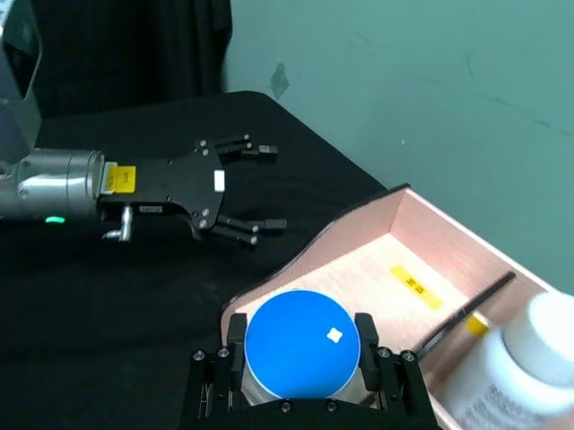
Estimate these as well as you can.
Question: What's the distance to the spot at (359,240) from the camera position? Round it. Say it as you would aloud.
Answer: thirty-two centimetres

Question: Measure the straight-line distance from the spot at (218,416) to the spot at (55,252). Round it. Say it as you would aloud.
Answer: thirty-eight centimetres

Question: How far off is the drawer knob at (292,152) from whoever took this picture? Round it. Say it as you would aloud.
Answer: not in the image

Question: Locate a yellow sticker with one point.
Answer: (124,178)

